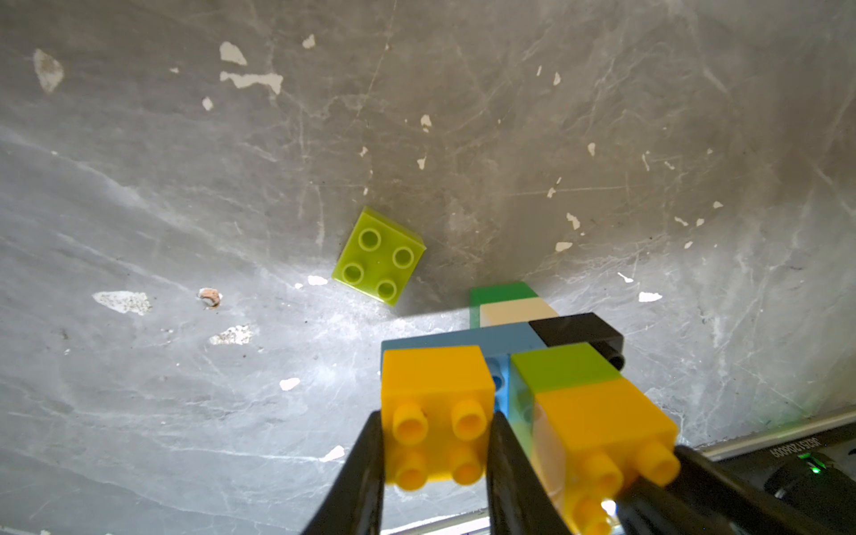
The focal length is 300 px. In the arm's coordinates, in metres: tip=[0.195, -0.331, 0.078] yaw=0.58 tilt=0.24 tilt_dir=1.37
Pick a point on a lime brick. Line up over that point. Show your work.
Lime brick: pixel (384, 249)
Spot straight below the gripper: (430, 431)
Error right in the picture ~ -0.010 m
Error up in the picture ~ 0.043 m
Picture right, in the arm's axes = (cos(yaw), sin(yaw)) = (cos(0.58), sin(0.58)) = (0.836, 0.548)
Picture up, in the arm's axes = (-sin(yaw), cos(yaw)) = (-0.548, 0.836)
Move = error right * picture right + error up * picture up = -0.010 * (0.836, 0.548) + 0.043 * (-0.548, 0.836) = (-0.032, 0.030) m
New position = tip + move = (0.195, -0.331) + (-0.032, 0.030) = (0.163, -0.301) m
Distance to move = sqrt((-0.032)**2 + 0.030**2) = 0.044 m
Lined up to begin with (within 0.02 m)? 0.044 >= 0.02, so no
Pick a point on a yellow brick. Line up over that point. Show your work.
Yellow brick: pixel (438, 388)
Spot straight below the gripper: (430, 431)
Error right in the picture ~ 0.002 m
Error up in the picture ~ 0.019 m
Picture right, in the arm's axes = (cos(yaw), sin(yaw)) = (cos(0.58), sin(0.58)) = (0.836, 0.548)
Picture up, in the arm's axes = (-sin(yaw), cos(yaw)) = (-0.548, 0.836)
Move = error right * picture right + error up * picture up = 0.002 * (0.836, 0.548) + 0.019 * (-0.548, 0.836) = (-0.009, 0.017) m
New position = tip + move = (0.195, -0.331) + (-0.009, 0.017) = (0.186, -0.314) m
Distance to move = sqrt((-0.009)**2 + 0.017**2) = 0.019 m
Lined up to begin with (within 0.02 m)? 0.019 < 0.02, so yes
